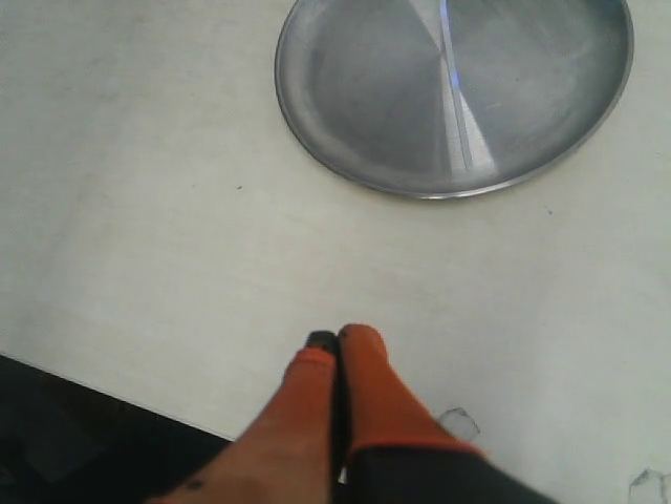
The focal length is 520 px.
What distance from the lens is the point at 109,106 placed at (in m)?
0.466

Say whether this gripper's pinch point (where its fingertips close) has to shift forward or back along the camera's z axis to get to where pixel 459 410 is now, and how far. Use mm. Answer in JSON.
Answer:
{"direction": "forward", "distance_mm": 193}

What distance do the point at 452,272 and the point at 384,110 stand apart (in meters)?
0.138

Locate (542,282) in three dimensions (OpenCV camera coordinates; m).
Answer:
(0.132, 0.032, 0.330)

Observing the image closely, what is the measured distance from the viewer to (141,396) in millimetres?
361

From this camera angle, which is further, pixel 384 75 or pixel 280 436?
pixel 384 75

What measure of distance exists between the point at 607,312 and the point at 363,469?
299 millimetres

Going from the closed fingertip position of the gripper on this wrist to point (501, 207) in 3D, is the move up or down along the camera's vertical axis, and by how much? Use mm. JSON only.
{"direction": "up", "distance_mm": 51}

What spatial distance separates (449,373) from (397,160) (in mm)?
154

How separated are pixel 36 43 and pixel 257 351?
0.397 m

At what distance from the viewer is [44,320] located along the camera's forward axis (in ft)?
1.313

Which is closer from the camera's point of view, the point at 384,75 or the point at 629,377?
the point at 629,377

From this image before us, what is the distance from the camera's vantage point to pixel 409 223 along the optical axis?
364 mm

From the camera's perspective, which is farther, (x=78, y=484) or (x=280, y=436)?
(x=78, y=484)

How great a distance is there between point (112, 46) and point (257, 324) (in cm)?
31.4

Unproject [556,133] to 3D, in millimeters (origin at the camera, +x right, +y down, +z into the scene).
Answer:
(153, -68, 359)

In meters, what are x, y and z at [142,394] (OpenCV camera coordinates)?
(-0.133, 0.112, 0.362)

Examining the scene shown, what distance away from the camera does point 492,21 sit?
0.407m

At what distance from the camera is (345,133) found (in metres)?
0.398

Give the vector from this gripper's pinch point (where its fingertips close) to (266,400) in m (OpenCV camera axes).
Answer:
(-0.046, 0.076, 0.221)

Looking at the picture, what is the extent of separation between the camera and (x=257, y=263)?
378 millimetres

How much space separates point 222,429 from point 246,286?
0.318 ft

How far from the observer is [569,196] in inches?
13.64

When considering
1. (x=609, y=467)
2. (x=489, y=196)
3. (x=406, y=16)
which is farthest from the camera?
(x=406, y=16)

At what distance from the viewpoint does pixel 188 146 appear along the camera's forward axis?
431 millimetres

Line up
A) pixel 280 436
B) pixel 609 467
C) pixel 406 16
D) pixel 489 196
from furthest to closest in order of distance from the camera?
1. pixel 406 16
2. pixel 489 196
3. pixel 609 467
4. pixel 280 436

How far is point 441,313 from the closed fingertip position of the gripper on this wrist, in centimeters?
22.8
